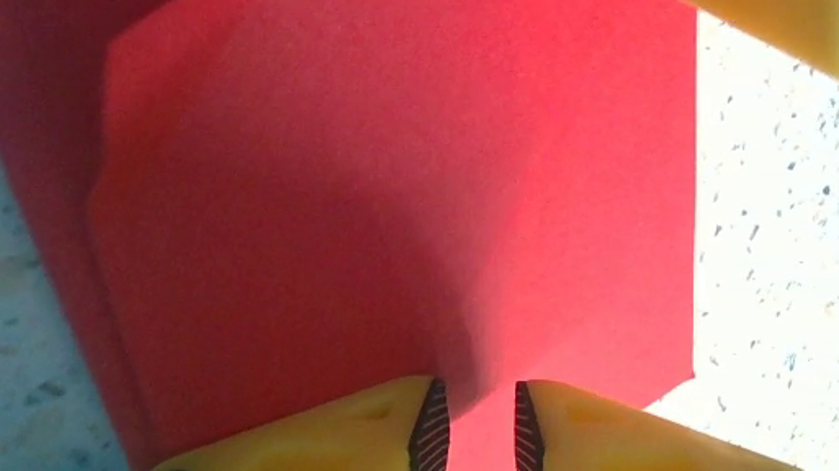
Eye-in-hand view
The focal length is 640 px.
To have my jaws aim straight at the red sheet at column 512, row 192, which way in my camera view: up or down?

up

What's the sideways correction so the jaws line up with the red sheet at column 512, row 192 (cm)? Positive means right.

0.5

How far ahead of the fingertips, along the approach axis, is the red sheet at column 512, row 192 (cm)?

1.3

